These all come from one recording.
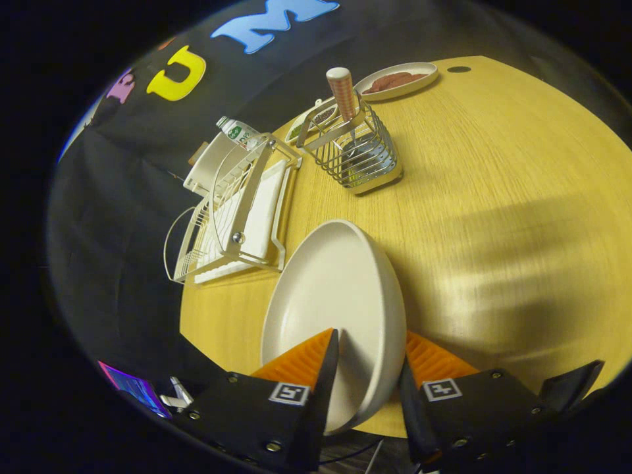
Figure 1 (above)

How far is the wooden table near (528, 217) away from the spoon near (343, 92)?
I'd say 171 millimeters.
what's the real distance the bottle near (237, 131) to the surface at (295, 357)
They're about 574 millimeters apart.
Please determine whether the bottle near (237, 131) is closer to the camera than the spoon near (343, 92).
Nope.
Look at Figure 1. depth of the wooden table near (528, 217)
The depth is 102 millimeters.
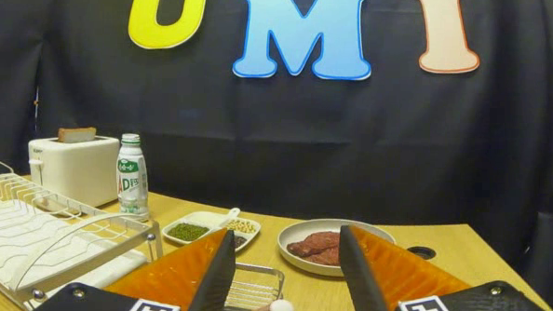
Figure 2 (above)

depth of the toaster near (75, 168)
Roughly 514 millimeters from the viewpoint.
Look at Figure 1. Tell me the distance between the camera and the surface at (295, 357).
About 103 millimeters.
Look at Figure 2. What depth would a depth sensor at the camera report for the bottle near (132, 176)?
That's 543 millimeters.
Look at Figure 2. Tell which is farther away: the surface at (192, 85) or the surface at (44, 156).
The surface at (192, 85) is more distant.
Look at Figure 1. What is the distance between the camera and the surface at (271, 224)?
The camera is 319 millimeters from the surface at (271, 224).
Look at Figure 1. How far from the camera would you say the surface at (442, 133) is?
Somewhere near 203 millimeters.
